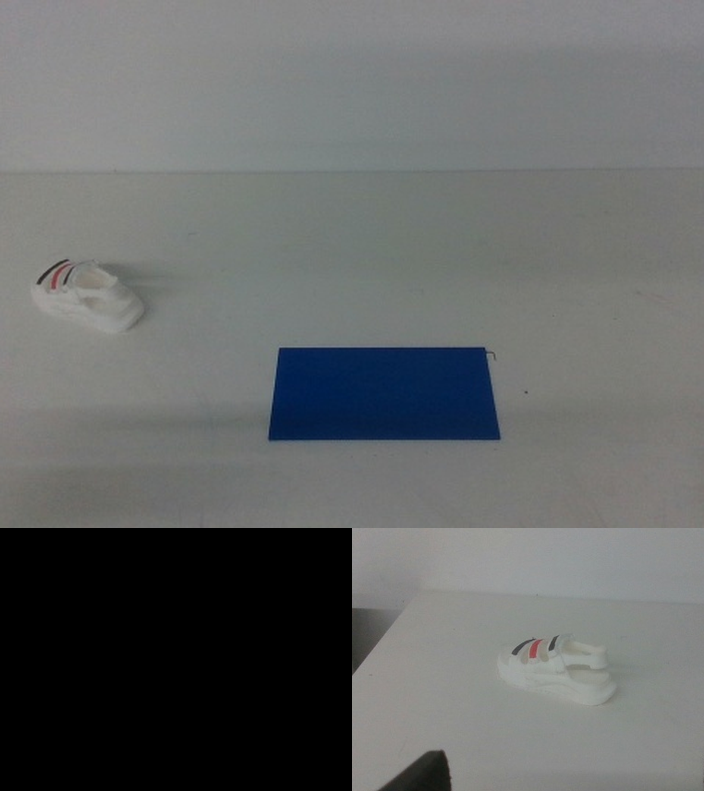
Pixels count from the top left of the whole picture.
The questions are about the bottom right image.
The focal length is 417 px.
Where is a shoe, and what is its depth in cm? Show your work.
Pixel: (556, 670)
Edges: (509, 652), (612, 679)
Span in pixels = sqrt((612 - 509)^2 + (679 - 652)^2) = 106 px
Actual span ≈ 10.6 cm
Distance from the camera = focal length * actual span / span in pixels = 417 * 10.6 / 106 = 41.7 cm
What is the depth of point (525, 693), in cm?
41.7
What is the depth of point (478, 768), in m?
0.33
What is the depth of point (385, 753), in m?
0.34
